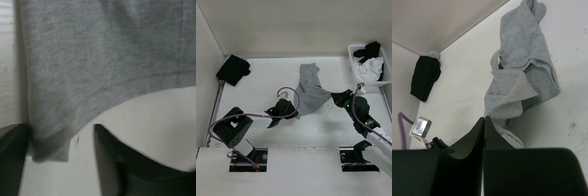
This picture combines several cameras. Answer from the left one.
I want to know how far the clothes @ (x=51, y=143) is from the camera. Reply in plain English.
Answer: The clothes @ (x=51, y=143) sits about 157 mm away.
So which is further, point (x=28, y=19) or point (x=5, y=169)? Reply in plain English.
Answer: Point (x=28, y=19) is the more distant one.
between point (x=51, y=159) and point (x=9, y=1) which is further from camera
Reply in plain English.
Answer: Probably point (x=51, y=159).
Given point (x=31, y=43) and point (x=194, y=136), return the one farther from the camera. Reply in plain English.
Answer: Point (x=194, y=136) is further.
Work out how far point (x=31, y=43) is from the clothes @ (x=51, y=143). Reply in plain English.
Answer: The distance is about 70 mm.
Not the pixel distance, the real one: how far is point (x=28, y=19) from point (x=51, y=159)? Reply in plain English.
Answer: My estimate is 102 mm.
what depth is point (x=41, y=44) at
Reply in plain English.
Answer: About 143 mm from the camera.
